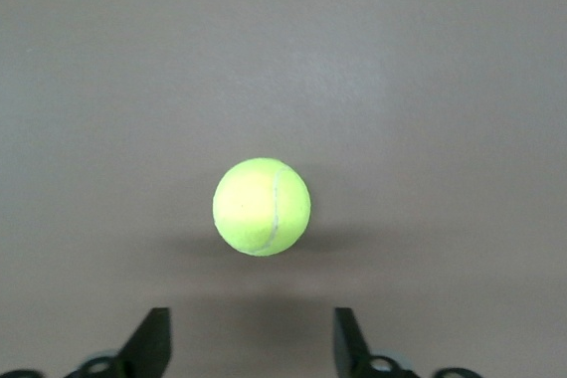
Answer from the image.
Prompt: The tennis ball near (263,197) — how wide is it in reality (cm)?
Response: It measures about 6.4 cm.

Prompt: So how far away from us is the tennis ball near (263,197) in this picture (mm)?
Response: Close to 241 mm.

